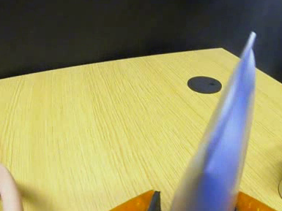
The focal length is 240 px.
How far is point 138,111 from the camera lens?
0.282 metres

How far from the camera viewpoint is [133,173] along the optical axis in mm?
210

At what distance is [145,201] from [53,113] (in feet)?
0.636

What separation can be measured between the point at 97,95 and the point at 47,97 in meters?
0.075

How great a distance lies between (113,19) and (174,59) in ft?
0.438

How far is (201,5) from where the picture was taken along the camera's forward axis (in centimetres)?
36.3

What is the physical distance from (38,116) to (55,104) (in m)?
0.030

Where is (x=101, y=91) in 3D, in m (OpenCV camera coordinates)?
(-0.055, -0.021, 0.319)

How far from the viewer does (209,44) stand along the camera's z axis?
41.9 centimetres

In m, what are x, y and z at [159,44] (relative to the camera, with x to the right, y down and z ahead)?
(0.031, -0.124, 0.402)

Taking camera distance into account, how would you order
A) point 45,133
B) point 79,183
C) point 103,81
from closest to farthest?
1. point 79,183
2. point 45,133
3. point 103,81

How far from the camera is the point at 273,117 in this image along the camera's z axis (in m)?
0.265

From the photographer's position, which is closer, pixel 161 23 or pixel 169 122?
pixel 169 122

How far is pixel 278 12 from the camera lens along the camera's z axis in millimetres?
397

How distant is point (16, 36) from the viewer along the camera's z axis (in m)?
0.317

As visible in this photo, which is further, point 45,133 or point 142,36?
point 142,36

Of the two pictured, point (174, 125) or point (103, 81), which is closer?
point (174, 125)

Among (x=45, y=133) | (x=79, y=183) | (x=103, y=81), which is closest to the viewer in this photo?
(x=79, y=183)

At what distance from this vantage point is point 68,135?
0.250m

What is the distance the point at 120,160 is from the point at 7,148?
5.51 inches

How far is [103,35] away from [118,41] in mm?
30

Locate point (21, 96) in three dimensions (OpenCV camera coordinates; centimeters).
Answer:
(-17.9, -1.2, 31.2)

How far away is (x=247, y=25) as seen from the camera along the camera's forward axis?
15.86 inches
